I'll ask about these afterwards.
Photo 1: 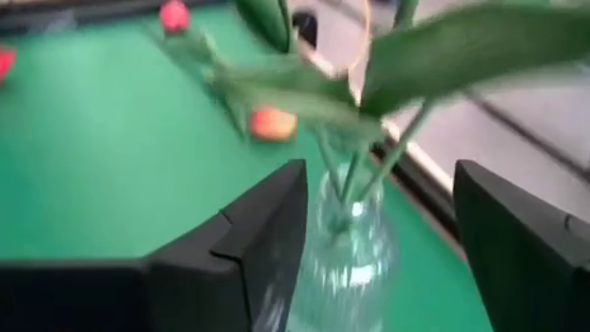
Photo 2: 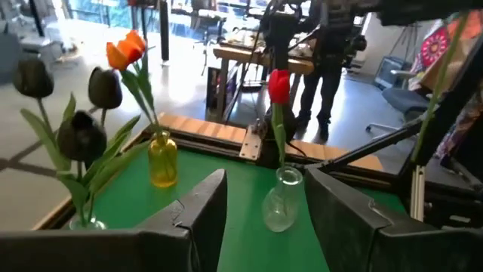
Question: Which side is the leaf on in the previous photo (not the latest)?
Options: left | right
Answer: right

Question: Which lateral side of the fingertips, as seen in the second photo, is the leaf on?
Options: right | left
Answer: left

